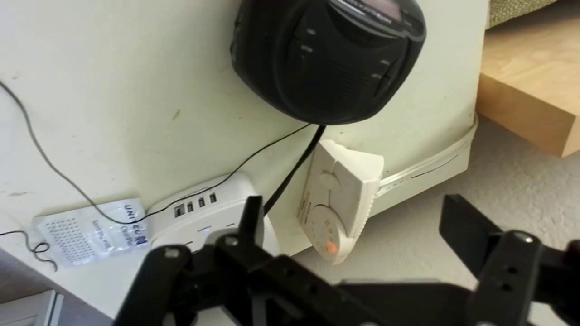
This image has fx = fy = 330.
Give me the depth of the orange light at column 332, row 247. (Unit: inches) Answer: The orange light at column 332, row 247 sits about 12 inches away.
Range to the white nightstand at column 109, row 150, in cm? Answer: I'd say 25 centimetres.
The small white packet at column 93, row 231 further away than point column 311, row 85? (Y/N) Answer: Y
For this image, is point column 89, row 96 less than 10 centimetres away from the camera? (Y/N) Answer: N
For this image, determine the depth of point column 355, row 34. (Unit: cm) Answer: Roughly 22 centimetres.
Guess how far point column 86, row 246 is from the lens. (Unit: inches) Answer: Its depth is about 12 inches.
